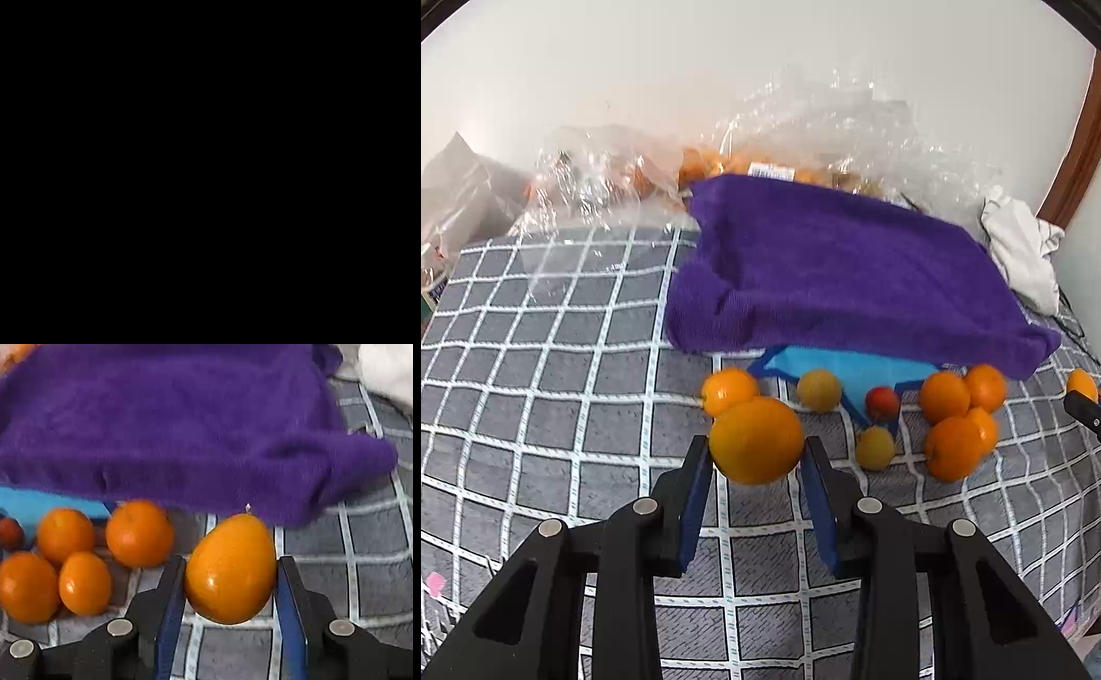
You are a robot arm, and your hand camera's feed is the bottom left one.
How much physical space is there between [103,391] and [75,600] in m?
0.230

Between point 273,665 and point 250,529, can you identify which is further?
point 273,665

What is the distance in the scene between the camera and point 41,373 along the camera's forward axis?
340mm

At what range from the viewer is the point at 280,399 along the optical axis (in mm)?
256

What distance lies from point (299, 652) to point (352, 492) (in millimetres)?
165

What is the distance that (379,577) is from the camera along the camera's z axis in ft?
0.556

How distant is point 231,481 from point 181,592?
10.4 cm

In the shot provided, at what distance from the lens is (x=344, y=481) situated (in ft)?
0.589

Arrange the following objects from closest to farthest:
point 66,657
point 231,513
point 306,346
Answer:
1. point 66,657
2. point 231,513
3. point 306,346

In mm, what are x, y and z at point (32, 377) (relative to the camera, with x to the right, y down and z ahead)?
(-214, -156, 335)

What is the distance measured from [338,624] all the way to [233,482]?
13.0 centimetres

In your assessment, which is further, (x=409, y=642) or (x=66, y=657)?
(x=409, y=642)

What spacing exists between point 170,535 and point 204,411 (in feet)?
0.432

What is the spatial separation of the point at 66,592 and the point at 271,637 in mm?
113

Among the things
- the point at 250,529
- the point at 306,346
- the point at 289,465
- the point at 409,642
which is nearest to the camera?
the point at 250,529

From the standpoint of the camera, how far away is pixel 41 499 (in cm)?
23.9

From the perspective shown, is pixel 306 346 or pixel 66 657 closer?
pixel 66 657

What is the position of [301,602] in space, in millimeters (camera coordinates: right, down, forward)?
(26, 25, 86)

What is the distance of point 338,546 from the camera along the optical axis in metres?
0.187

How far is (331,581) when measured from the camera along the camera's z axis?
17.4cm

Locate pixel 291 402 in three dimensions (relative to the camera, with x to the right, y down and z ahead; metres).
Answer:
(0.065, -0.085, 0.238)

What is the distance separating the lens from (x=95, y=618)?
177 millimetres

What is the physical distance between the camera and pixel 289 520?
0.641 ft
